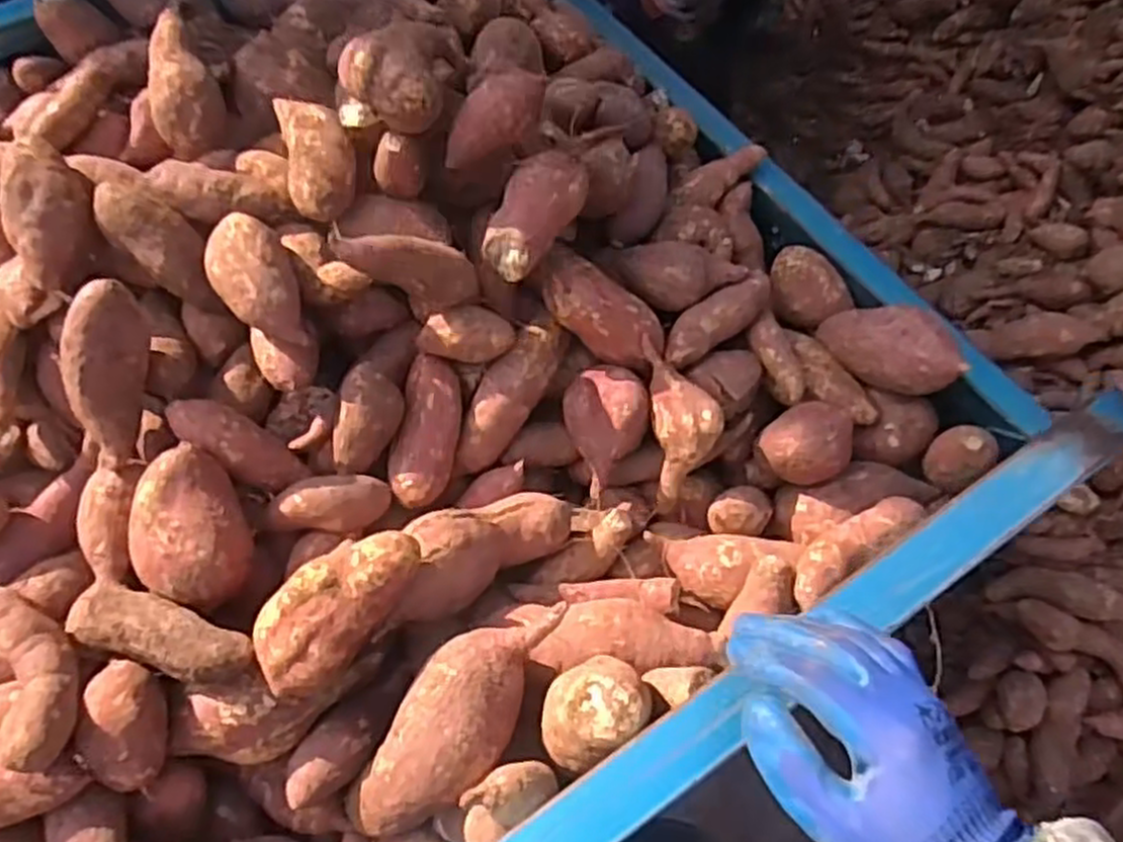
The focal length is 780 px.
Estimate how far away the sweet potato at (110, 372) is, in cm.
59.8
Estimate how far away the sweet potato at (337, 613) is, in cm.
56.8
